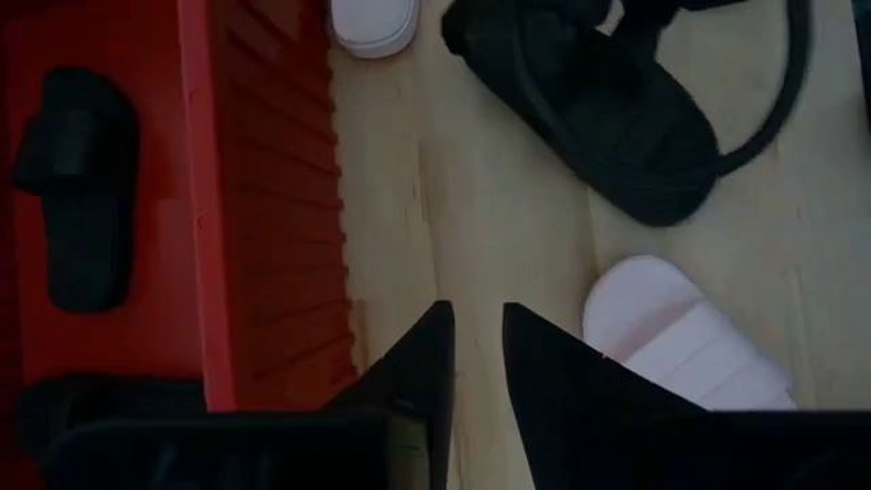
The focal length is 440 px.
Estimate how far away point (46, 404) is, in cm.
44.8
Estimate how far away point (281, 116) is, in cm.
31.1
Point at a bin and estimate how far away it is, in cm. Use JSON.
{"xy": [232, 319], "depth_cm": 23.0}
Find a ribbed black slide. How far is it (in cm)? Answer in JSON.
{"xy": [76, 162], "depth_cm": 41.7}
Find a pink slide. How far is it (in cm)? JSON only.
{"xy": [727, 369], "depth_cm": 29.8}
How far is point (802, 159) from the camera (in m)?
0.327
